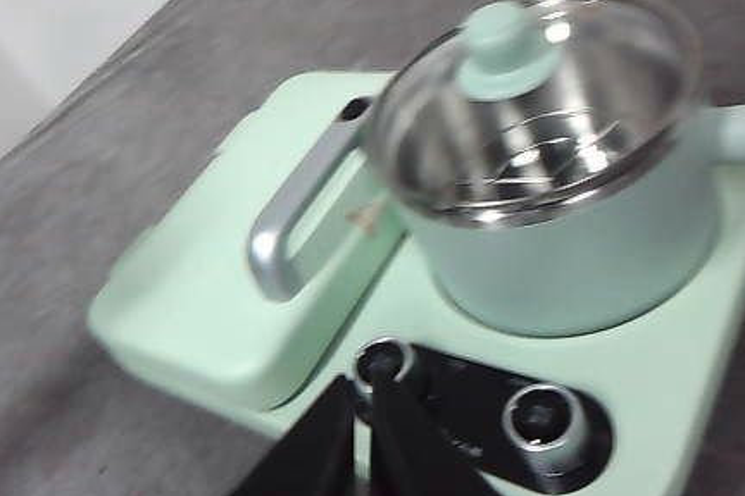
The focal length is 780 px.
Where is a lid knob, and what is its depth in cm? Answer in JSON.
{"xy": [511, 59], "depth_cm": 34.4}
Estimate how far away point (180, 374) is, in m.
0.438
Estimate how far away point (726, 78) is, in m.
0.534
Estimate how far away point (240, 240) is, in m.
0.477
